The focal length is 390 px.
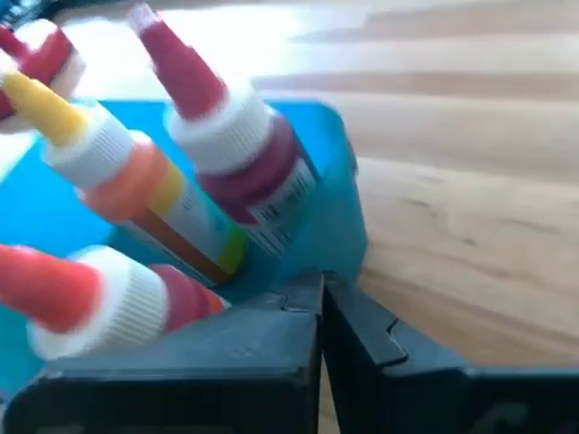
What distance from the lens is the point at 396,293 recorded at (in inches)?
6.20

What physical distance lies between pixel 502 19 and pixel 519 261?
5.58 inches

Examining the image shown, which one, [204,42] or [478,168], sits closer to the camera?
[478,168]

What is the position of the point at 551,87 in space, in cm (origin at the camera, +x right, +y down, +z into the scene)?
(11.9, -5.9, 17.6)

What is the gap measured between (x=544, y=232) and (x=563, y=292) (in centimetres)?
2.4

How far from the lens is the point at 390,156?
19.4cm

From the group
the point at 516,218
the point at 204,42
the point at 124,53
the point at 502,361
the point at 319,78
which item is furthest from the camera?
the point at 124,53

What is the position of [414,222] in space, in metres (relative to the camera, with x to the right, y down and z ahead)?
(0.054, 0.002, 0.170)

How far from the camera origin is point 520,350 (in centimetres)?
13.1

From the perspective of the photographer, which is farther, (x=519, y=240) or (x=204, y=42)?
(x=204, y=42)

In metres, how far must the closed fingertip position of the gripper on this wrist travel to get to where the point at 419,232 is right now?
0.075

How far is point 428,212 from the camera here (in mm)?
170

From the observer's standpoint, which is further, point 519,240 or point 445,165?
point 445,165

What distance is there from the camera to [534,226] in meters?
0.149

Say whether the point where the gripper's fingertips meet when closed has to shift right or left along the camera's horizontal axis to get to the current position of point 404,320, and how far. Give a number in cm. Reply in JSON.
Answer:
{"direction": "right", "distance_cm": 3.4}

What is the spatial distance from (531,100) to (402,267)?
0.098 metres

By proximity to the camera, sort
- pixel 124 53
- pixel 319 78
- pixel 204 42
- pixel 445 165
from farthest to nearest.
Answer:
pixel 124 53
pixel 204 42
pixel 319 78
pixel 445 165

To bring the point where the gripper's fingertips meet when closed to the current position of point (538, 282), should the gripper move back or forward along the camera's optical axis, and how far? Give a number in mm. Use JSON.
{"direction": "forward", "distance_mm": 29}

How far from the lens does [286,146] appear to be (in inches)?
4.94

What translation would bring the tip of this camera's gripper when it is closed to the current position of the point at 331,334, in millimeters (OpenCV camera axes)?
(-1, 7, -23)

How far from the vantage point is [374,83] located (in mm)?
224

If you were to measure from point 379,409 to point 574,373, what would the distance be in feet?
0.100

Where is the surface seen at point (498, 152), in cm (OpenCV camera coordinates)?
(9.2, -2.8, 17.0)

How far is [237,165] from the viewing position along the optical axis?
12.0 cm

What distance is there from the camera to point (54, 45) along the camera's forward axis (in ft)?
1.451

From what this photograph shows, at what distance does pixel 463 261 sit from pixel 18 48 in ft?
1.772

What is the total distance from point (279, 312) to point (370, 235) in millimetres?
110
